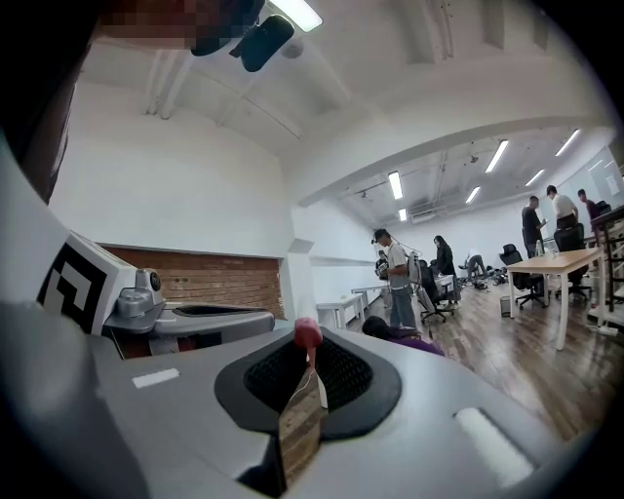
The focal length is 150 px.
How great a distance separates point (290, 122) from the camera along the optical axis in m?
1.68

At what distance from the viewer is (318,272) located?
8.276ft

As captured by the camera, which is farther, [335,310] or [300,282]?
[335,310]

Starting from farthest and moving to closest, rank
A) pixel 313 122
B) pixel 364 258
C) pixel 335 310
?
1. pixel 364 258
2. pixel 335 310
3. pixel 313 122

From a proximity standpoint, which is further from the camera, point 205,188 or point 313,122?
point 313,122

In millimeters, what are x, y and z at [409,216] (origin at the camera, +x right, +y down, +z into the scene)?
(3569, -1327, 4865)

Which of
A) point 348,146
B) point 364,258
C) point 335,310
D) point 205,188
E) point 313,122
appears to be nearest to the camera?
point 205,188

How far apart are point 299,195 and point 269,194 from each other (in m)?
0.40

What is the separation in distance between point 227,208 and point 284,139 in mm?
1423

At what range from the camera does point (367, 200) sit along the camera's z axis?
13.196 ft

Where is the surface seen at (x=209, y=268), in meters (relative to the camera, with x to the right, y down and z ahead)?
(-0.939, 0.146, 1.165)

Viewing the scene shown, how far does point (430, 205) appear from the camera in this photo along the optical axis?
14.212 ft

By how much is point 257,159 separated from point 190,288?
1.77 m

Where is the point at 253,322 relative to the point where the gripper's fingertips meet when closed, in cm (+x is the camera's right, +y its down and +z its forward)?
(-4.2, 0.4, 0.3)

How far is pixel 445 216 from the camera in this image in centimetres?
425.6

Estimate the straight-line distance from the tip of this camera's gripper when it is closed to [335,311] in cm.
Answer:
267.6

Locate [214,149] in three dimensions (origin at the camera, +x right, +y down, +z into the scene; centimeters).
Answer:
(-107.7, -112.8, 124.3)

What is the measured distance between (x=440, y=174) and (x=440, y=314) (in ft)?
11.46

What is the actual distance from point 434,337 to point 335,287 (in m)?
1.88

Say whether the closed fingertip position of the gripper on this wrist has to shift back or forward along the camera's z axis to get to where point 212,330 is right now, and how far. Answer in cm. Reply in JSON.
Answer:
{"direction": "back", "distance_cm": 2.1}

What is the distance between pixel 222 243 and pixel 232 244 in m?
0.10

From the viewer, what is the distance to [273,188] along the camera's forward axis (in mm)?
1902

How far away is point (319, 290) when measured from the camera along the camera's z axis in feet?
7.88

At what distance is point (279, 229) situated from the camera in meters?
1.83

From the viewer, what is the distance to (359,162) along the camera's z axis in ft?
4.63

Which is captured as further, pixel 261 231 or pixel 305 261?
pixel 305 261

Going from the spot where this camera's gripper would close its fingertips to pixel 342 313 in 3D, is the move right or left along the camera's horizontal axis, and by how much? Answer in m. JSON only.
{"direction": "right", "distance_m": 0.377}
